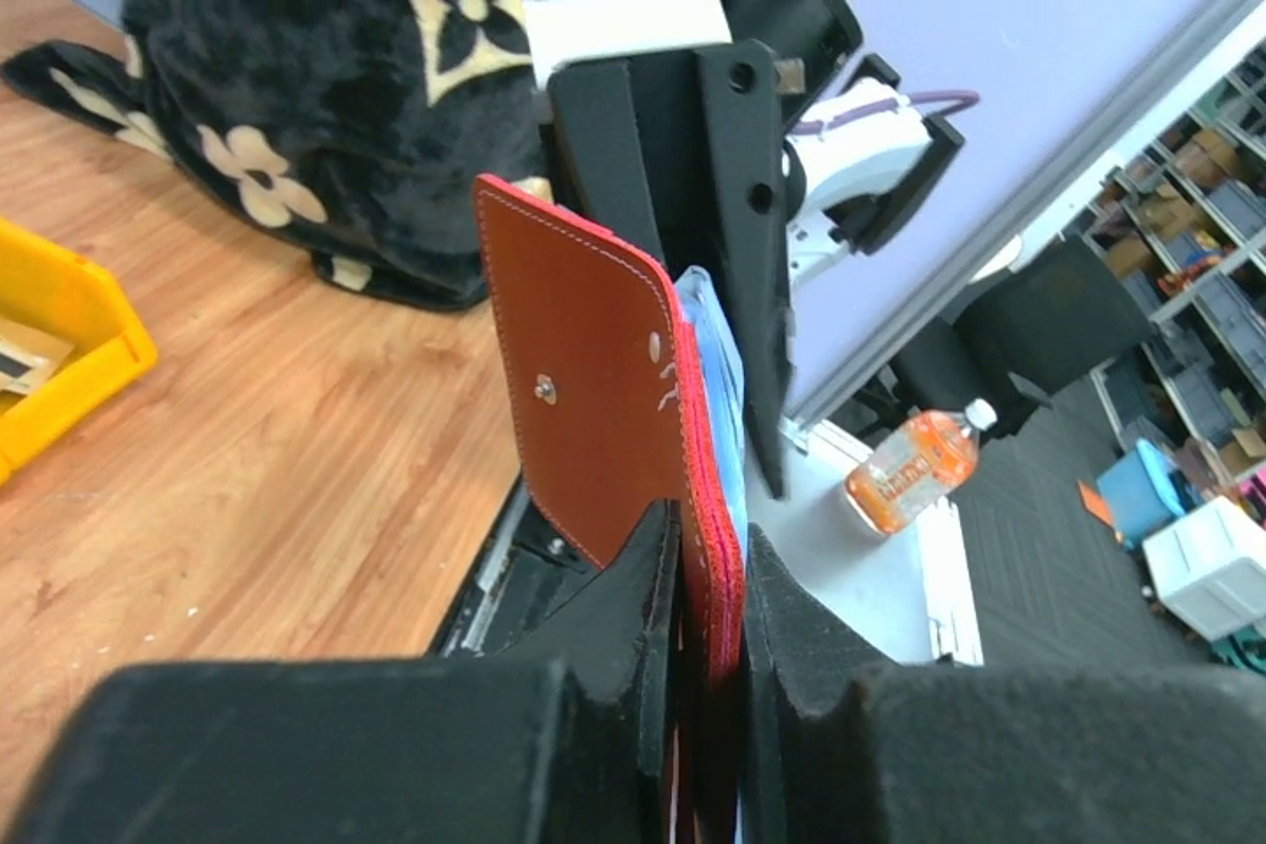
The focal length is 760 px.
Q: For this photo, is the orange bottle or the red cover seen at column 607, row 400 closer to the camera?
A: the red cover
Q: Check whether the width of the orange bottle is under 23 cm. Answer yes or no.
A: yes
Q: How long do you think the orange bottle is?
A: 20.6 cm
